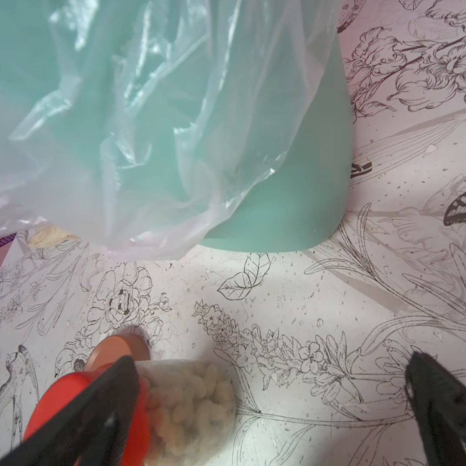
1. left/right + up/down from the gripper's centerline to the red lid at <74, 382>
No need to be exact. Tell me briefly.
11 cm left and 6 cm down, roughly.
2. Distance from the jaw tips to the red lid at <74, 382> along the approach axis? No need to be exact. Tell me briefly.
Around 4 cm forward.
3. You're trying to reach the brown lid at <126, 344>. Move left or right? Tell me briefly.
My answer: left.
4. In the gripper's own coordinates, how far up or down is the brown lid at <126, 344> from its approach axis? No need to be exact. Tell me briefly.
You'd move 16 cm down.
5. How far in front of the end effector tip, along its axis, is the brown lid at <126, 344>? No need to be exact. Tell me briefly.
14 cm or so.
